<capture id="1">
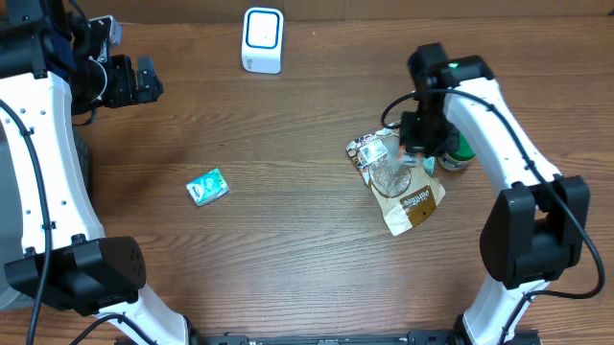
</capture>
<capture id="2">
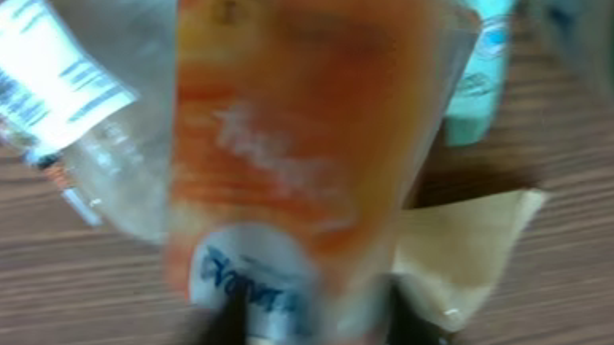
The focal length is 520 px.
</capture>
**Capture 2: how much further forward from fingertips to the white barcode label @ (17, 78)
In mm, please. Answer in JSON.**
{"result_mm": 66}

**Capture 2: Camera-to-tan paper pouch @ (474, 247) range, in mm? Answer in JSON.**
{"result_mm": 211}

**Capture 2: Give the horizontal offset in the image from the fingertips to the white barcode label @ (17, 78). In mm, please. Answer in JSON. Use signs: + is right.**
{"right_mm": -91}

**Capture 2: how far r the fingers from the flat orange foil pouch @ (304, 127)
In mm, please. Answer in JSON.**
{"result_mm": 34}

